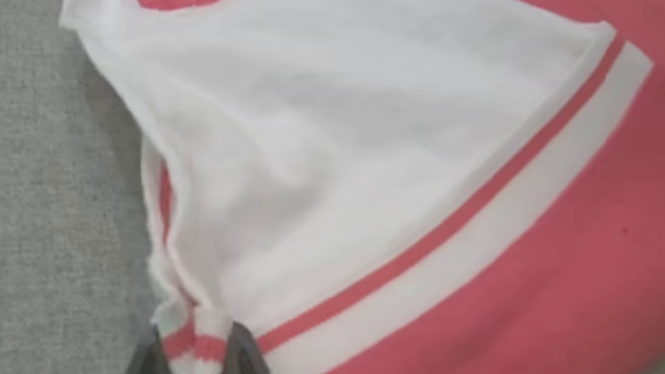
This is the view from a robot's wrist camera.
Question: Work out how far the spot at pixel (96, 357) is from the camera's viewpoint. No need to be exact.
Answer: That's 9 centimeters.

Question: If I'm looking through this camera, how far away is the spot at pixel (334, 260)? No need to be exact.
Answer: Around 11 centimeters.

Question: Along the viewing direction, how far away is the spot at pixel (267, 157)? No need to be exact.
Answer: That's 13 centimeters.

Question: Tell me how far into the scene the spot at pixel (231, 308) sits, measured from the camera. No need to be exact.
Answer: About 10 centimeters.

Question: closest to cam between the spot at pixel (298, 61) and the spot at pixel (608, 295)?
Answer: The spot at pixel (608, 295), I think.

